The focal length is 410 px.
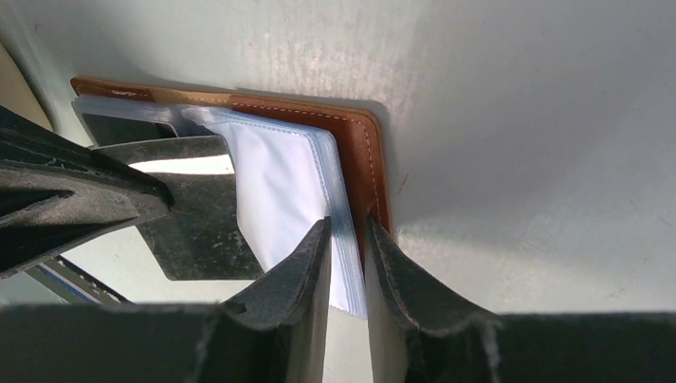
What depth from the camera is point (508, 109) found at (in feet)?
0.328

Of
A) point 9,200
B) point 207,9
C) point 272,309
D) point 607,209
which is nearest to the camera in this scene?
point 272,309

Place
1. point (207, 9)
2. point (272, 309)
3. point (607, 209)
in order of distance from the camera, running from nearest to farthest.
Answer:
point (272, 309) < point (607, 209) < point (207, 9)

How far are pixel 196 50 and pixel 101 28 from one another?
0.050 metres

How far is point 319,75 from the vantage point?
0.402 feet

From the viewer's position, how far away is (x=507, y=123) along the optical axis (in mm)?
102

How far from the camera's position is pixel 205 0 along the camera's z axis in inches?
4.98

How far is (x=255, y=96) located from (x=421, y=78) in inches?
2.39

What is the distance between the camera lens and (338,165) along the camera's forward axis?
0.437 ft

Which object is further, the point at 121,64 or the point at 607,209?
the point at 121,64

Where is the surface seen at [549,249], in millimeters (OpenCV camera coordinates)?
(63, 17, 120)

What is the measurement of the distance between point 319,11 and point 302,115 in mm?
34

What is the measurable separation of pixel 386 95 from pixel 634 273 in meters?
0.085

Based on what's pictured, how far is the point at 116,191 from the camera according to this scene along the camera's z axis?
0.166m

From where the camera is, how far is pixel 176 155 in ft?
0.544

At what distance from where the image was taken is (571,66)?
0.087 metres

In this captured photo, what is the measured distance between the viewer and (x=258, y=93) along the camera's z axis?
14.0 cm

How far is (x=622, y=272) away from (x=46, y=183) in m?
0.197

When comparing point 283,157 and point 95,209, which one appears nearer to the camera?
point 283,157

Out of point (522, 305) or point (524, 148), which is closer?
point (524, 148)

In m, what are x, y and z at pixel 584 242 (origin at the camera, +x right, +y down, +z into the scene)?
(0.070, 0.014, 0.113)

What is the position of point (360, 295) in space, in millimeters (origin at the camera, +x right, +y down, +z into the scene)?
(9, 43, 169)

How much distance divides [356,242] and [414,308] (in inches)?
3.15
